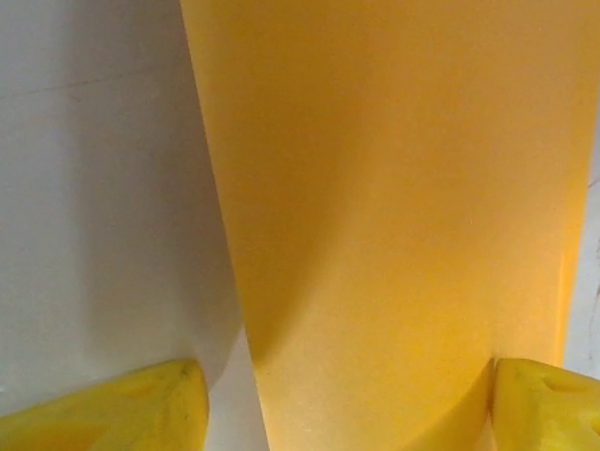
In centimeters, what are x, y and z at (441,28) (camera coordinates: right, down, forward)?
(2.4, -3.3, 8.6)

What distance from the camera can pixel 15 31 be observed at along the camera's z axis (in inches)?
2.61

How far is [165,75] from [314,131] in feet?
0.079

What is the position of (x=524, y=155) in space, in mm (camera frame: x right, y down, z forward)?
(47, -14, 105)

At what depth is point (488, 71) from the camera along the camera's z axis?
0.306 ft

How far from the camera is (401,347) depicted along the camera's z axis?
10.4 cm

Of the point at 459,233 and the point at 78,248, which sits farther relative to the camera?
the point at 459,233

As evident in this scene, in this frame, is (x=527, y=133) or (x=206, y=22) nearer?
(x=206, y=22)

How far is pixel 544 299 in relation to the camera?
125 mm

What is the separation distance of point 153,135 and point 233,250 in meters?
0.022

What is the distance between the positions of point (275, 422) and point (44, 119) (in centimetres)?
6.8

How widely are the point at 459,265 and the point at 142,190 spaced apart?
0.062 m

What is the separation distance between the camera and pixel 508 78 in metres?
0.096

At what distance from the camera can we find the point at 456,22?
0.087 meters

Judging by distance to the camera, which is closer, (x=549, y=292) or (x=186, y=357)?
(x=186, y=357)

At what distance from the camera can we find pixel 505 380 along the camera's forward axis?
86 mm

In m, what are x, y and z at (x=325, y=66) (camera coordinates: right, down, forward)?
(0.004, -0.025, 0.080)

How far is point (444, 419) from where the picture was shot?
0.113 meters

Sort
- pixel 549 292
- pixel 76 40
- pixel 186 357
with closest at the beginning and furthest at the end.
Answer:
pixel 76 40 → pixel 186 357 → pixel 549 292

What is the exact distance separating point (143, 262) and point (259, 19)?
41 millimetres

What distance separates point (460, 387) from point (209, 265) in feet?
0.200

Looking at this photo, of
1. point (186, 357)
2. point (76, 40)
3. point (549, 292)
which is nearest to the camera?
point (76, 40)

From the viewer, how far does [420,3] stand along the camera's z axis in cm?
8.3
